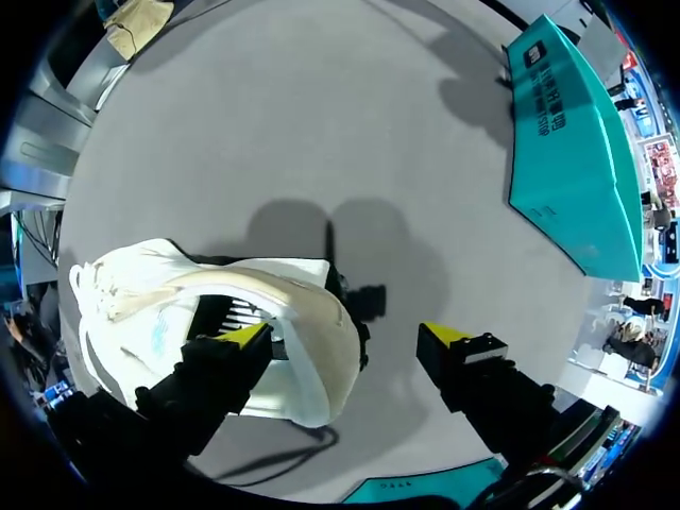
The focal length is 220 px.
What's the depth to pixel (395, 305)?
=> Approx. 189 mm
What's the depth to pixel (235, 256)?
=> Approx. 174 mm
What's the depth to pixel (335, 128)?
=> Approx. 184 mm
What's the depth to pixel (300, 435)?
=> Approx. 177 mm
